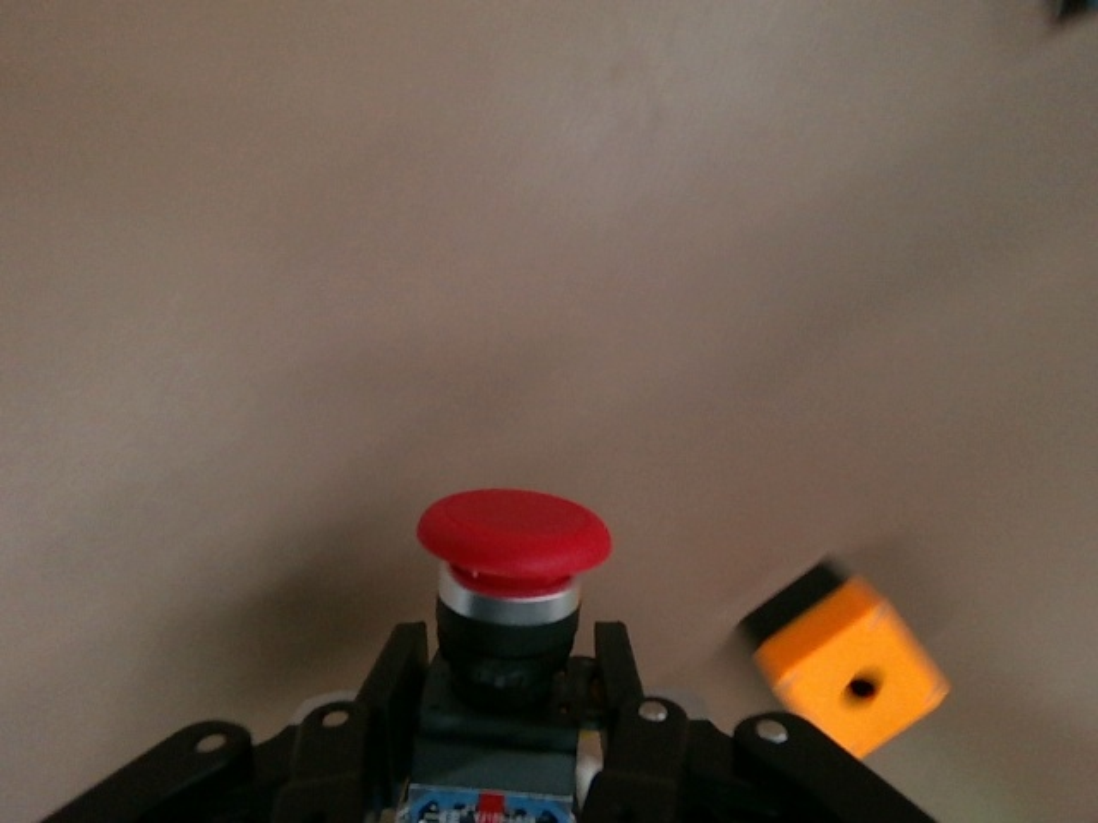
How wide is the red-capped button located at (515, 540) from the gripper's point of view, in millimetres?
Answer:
around 38 mm
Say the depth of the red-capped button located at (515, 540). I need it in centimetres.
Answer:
around 12.6 cm
